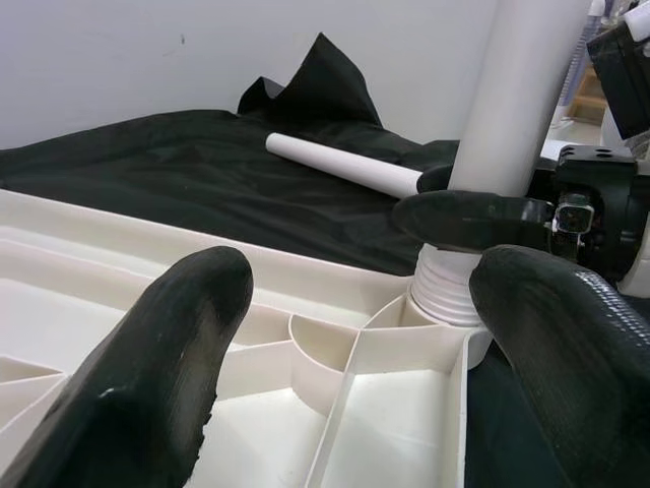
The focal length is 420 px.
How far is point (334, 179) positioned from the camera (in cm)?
48.5

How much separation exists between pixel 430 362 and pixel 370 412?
1.85 inches

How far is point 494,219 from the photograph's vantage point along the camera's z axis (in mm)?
170

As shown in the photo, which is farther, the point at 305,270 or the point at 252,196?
the point at 252,196

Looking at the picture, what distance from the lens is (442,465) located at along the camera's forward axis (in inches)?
7.48

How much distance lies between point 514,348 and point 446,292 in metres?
0.142

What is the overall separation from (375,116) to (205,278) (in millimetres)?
580

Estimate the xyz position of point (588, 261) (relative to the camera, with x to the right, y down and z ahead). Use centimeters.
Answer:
(10.6, 0.8, 16.7)

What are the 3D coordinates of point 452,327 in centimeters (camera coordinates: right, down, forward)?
(6.8, 4.7, 22.5)

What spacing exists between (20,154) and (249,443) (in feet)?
1.588

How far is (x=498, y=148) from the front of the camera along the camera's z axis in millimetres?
189

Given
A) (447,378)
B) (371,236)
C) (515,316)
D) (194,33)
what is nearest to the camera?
(515,316)

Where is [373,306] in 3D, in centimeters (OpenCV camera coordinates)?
(3.0, 4.3, 27.5)

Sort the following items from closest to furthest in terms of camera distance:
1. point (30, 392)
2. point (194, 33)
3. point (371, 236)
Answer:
1. point (30, 392)
2. point (371, 236)
3. point (194, 33)

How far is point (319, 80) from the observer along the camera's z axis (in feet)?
1.902

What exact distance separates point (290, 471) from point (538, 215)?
0.157 m

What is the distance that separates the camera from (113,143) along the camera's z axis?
541mm

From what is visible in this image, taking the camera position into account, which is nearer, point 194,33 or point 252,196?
point 252,196

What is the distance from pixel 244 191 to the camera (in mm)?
462

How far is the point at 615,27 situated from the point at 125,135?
56.2cm

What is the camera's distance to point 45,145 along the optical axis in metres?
0.509

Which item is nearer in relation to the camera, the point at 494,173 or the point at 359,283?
the point at 494,173

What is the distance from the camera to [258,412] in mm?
214
